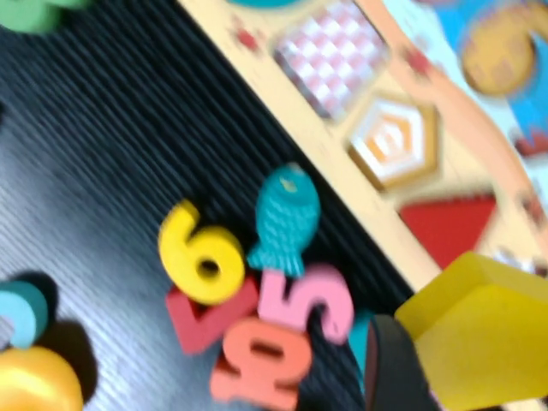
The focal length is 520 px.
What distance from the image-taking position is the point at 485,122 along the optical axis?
21.1cm

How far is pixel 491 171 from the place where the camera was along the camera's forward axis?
0.708 feet

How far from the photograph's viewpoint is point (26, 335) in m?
0.223

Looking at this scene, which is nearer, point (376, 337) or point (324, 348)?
point (376, 337)

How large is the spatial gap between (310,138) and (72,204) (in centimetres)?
10.4

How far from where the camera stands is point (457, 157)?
214mm

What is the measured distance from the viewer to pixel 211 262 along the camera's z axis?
0.708ft

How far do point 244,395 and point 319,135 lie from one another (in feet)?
0.372

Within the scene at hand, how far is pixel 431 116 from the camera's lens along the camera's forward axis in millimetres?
211

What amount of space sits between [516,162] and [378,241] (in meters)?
0.065

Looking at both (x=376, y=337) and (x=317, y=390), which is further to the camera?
(x=317, y=390)

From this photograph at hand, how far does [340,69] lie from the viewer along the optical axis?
206 mm

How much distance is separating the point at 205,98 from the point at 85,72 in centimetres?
4.9

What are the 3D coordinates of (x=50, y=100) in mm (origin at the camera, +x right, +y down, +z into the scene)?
(-88, -45, 211)

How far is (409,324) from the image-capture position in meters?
0.118

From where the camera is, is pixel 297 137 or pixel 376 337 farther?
pixel 297 137

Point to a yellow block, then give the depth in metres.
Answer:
[479, 343], 0.109 metres

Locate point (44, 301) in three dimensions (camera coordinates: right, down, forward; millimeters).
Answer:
(-98, 40, 229)
